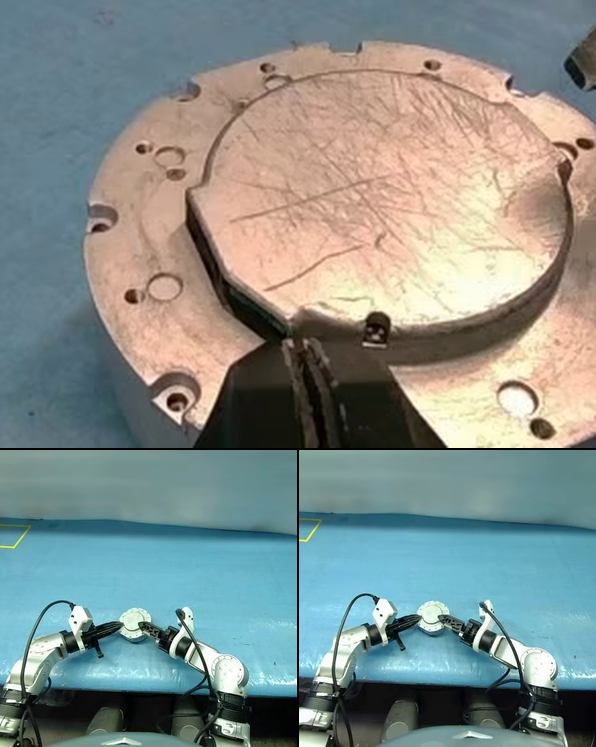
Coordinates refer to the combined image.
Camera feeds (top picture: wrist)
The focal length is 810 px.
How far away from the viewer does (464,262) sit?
11.9cm

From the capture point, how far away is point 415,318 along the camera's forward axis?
111 millimetres

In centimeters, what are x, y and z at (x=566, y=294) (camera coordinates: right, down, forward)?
(4.0, 1.1, 12.4)

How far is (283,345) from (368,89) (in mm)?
61

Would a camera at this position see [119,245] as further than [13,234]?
No

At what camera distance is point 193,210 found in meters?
0.122

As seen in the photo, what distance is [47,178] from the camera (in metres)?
0.184

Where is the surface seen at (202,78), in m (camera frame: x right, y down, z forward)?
(-0.018, -0.027, 0.150)

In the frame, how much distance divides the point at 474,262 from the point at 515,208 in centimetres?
1.4

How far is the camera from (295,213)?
12.2 cm

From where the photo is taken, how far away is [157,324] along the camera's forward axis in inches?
4.38

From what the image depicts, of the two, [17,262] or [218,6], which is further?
[218,6]

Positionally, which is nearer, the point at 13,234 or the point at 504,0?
the point at 13,234

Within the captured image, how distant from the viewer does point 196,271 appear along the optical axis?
0.390 ft

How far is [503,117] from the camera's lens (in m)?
0.143

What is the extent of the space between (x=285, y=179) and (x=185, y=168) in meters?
0.018

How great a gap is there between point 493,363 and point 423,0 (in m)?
0.210

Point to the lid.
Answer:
(387, 202)
